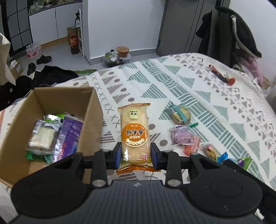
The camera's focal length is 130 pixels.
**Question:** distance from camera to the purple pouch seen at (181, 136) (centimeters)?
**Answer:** About 25.0 centimeters from the camera.

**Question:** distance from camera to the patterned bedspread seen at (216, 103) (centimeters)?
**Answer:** About 36.5 centimeters from the camera.

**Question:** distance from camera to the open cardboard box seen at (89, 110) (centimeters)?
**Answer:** About 19.1 centimeters from the camera.

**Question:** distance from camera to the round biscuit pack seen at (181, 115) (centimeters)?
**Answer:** About 29.7 centimeters from the camera.

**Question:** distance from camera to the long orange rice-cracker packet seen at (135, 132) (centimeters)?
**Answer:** About 14.6 centimeters from the camera.

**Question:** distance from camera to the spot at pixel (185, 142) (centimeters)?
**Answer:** About 24.7 centimeters from the camera.

